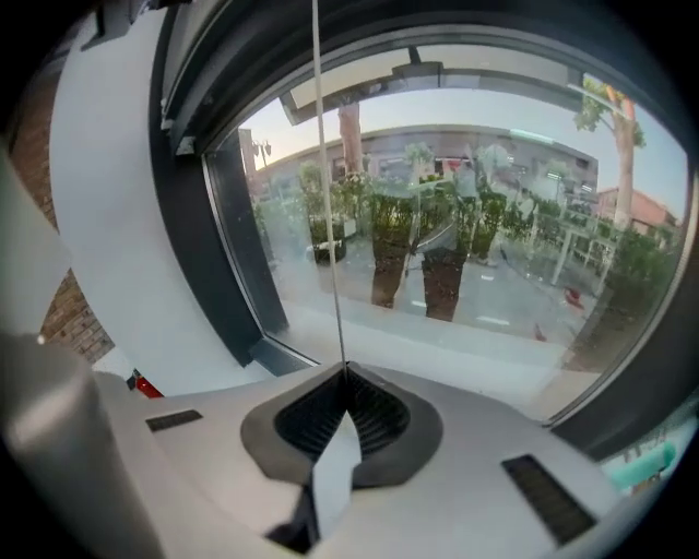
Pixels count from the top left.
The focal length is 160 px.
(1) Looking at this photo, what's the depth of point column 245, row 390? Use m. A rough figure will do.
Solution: Somewhere near 0.06 m.
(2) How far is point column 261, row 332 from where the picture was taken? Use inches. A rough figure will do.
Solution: It's about 20 in away.
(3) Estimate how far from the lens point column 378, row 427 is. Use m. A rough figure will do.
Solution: I'd say 0.07 m.
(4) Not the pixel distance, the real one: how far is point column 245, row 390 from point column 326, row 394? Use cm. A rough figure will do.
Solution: Straight line: 4 cm.
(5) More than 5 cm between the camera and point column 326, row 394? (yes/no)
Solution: yes
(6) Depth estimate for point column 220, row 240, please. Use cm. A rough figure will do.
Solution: Estimated at 35 cm.
